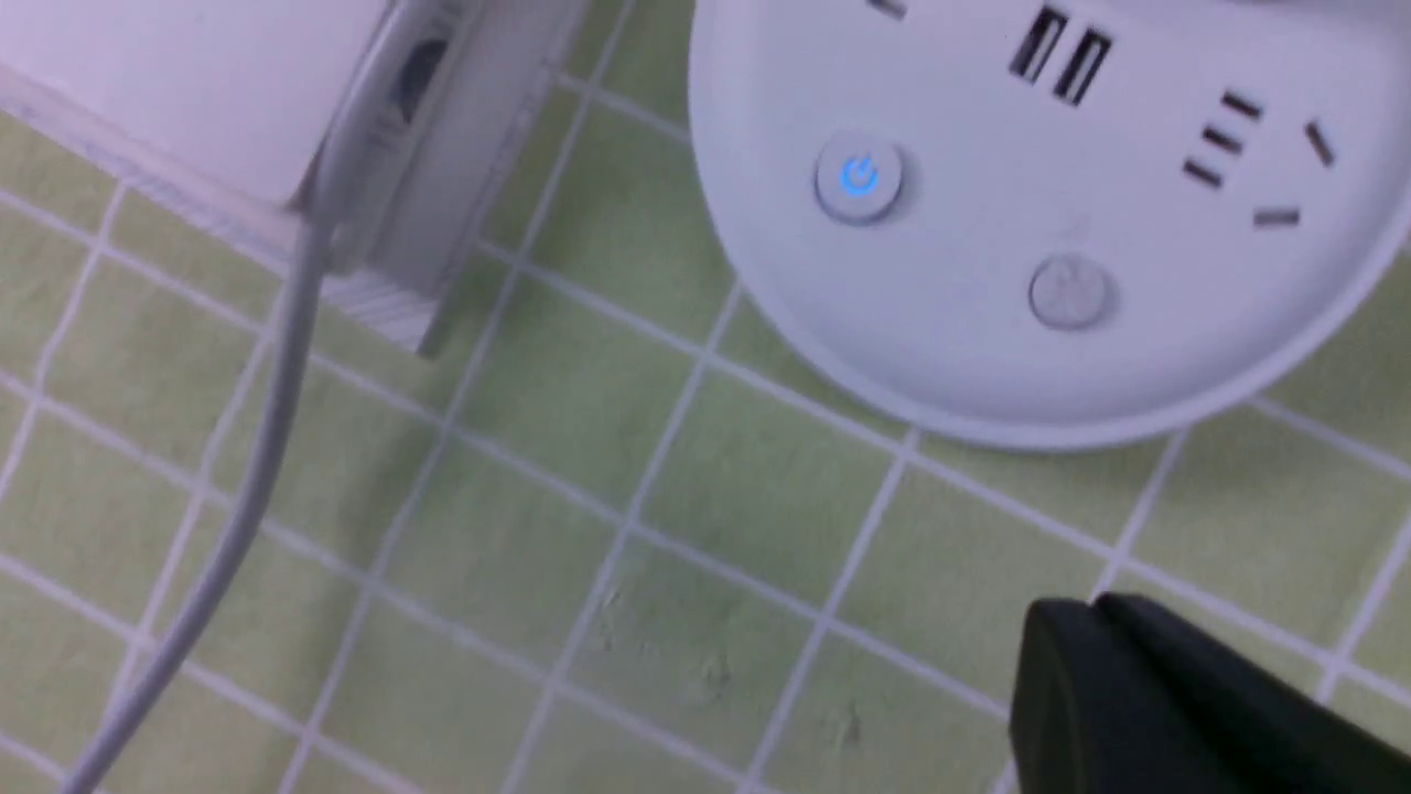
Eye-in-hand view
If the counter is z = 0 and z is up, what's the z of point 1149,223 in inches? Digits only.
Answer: 1.2
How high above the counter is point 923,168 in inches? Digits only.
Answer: 1.2
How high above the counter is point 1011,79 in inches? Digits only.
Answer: 1.2
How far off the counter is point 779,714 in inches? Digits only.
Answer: 0.0
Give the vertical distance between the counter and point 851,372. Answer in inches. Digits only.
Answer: 1.1
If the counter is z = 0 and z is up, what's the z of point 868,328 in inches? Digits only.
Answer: 1.1
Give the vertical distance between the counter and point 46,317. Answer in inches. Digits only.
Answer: 0.0
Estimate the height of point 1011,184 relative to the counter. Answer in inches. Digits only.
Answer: 1.2
